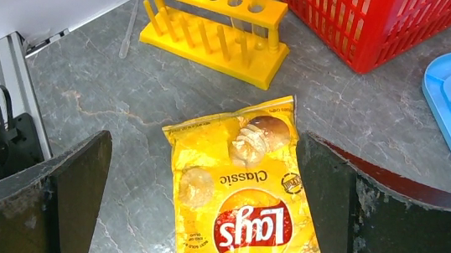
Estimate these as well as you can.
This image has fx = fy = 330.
How far is the blue divided bin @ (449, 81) displaced sideways from the gripper fingers?

Right by 306 mm.

Question for the scene: gripper goes 400 mm ahead in its facing direction — is the blue divided bin still beyond it?

No.

I want to know the distance between the gripper fingertips and the red basket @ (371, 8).

269 mm.

